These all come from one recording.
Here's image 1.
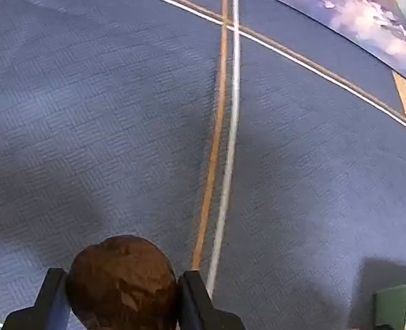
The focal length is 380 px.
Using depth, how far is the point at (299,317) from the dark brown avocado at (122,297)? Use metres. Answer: roughly 0.128 meters
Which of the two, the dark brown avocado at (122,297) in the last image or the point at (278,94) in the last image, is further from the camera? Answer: the point at (278,94) in the last image
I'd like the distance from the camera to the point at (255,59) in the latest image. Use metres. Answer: roughly 0.256 meters
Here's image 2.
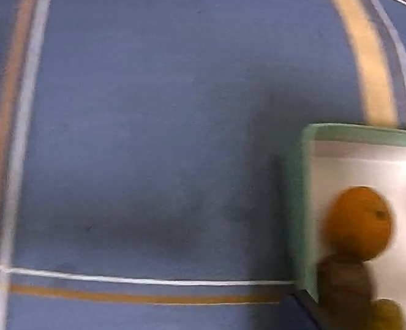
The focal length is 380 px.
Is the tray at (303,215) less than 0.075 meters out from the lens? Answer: no
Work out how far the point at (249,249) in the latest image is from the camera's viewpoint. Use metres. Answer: roughly 0.168 meters
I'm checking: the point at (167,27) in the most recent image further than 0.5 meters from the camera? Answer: no
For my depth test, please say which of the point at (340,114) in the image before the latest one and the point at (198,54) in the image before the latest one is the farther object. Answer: the point at (340,114) in the image before the latest one
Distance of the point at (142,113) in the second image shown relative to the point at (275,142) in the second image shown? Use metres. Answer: roughly 0.069 meters
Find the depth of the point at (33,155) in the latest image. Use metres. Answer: roughly 0.158 meters
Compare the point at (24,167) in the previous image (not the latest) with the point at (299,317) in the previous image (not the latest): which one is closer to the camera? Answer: the point at (24,167) in the previous image (not the latest)
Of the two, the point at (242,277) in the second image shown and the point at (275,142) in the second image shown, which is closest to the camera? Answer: the point at (242,277) in the second image shown
